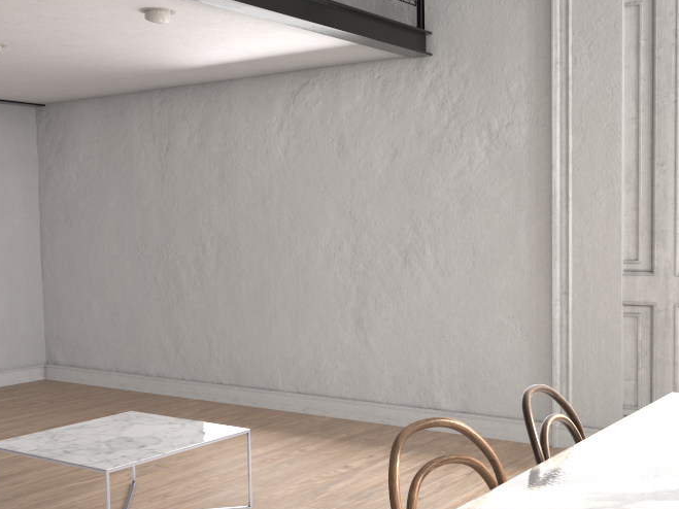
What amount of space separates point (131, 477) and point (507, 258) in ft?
8.41

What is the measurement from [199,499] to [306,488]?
1.79ft

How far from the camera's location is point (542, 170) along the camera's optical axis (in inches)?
216

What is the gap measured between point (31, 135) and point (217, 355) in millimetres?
2847

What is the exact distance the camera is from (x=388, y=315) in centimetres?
620

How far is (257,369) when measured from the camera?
6.94 meters

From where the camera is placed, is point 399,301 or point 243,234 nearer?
point 399,301

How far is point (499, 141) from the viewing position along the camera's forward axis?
5.65 meters

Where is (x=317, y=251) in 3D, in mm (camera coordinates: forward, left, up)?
(6545, 152, 17)

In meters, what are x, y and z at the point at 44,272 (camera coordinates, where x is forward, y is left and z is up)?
(8.45, 2.65, -0.17)

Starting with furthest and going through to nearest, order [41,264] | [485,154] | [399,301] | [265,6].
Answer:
[41,264] > [399,301] > [485,154] > [265,6]

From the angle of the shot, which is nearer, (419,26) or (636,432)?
(636,432)

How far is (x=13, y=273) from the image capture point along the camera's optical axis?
8.25 metres

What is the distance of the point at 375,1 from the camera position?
617cm

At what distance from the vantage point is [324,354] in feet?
21.5

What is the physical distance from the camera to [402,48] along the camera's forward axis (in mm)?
5675

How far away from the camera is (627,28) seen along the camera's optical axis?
5173 mm

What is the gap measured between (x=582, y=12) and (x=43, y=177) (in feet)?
16.9

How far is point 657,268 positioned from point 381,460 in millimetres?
1931

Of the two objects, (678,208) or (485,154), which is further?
(485,154)

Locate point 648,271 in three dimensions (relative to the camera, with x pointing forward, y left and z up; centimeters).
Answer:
(514, -177, -10)

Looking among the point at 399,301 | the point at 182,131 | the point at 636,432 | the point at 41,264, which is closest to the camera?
the point at 636,432

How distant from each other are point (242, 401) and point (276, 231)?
4.40ft
